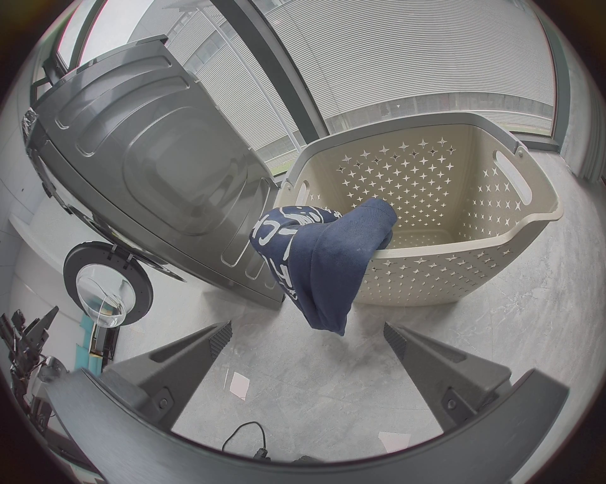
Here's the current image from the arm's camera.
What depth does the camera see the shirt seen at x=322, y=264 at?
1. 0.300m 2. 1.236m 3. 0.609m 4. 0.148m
4
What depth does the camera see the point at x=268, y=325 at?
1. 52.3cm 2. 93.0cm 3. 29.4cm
1
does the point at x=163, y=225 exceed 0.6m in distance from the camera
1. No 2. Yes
1
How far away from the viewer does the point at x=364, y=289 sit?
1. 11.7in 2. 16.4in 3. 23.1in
1
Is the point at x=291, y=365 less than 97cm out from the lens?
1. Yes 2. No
1
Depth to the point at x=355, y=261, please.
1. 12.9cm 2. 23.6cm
1
